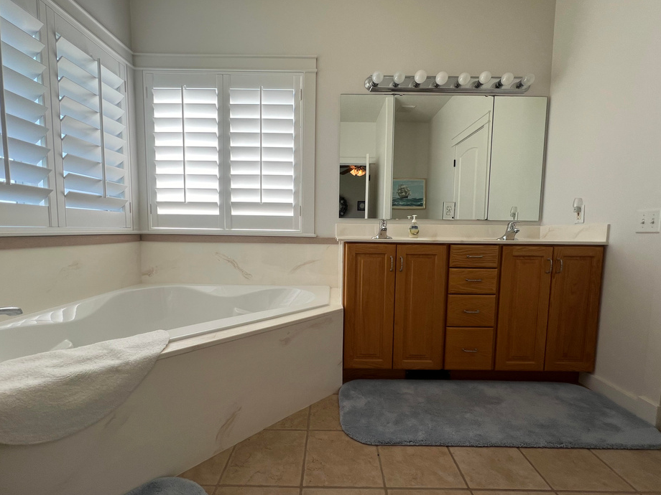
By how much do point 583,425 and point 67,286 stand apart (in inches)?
104

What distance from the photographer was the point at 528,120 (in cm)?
225

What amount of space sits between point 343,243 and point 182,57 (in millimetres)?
1728

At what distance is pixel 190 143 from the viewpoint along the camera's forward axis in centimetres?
223

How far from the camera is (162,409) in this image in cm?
109

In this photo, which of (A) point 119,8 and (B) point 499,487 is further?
(A) point 119,8

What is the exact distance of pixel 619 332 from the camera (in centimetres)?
166

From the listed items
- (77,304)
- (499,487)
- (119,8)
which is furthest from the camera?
(119,8)

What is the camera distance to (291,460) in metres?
1.23

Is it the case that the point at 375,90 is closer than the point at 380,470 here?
No

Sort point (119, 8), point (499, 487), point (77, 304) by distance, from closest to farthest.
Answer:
1. point (499, 487)
2. point (77, 304)
3. point (119, 8)

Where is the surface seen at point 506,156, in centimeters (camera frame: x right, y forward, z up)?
(125, 225, 65)

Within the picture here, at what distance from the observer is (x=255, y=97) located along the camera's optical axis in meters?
2.22

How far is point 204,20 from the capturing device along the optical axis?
2.21m

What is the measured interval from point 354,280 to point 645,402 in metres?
1.52

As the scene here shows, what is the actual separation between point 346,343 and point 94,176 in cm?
175

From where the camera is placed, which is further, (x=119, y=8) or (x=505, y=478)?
(x=119, y=8)

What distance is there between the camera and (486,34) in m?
2.22

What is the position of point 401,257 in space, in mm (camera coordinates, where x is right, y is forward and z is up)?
(410, 1814, -63)

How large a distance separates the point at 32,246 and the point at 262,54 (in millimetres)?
1769

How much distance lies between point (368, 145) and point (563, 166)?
4.27 ft

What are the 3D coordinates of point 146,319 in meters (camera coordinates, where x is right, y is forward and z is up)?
(-1.15, 1.98, -0.46)

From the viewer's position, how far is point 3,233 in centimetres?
132
